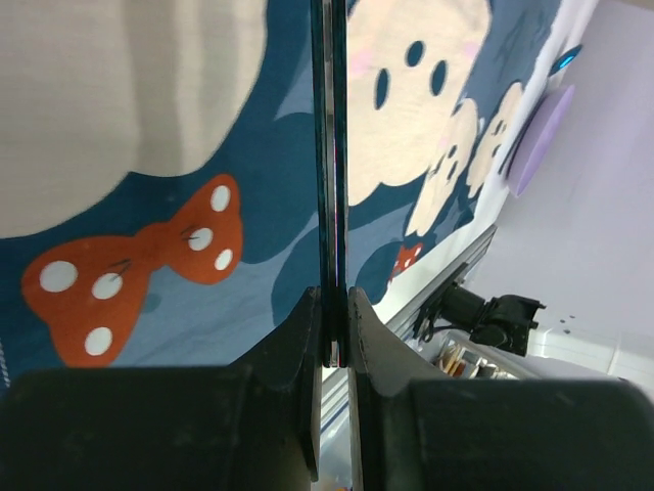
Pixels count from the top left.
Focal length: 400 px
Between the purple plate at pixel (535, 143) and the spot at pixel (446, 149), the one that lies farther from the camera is the purple plate at pixel (535, 143).
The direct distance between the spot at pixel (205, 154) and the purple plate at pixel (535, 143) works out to 24.0 inches.
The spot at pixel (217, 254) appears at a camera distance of 6.3 inches.
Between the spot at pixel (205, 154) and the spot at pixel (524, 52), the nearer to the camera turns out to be the spot at pixel (205, 154).
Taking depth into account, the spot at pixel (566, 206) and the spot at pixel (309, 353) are 34.1 inches apart.
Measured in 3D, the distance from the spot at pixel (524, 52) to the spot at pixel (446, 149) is 6.4 inches.
